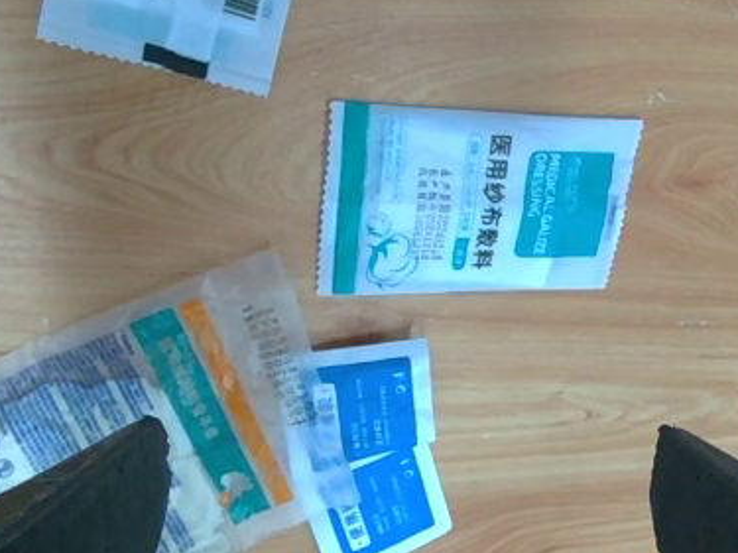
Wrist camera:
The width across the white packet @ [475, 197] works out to 57 millimetres.
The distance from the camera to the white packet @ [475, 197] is 267 millimetres.
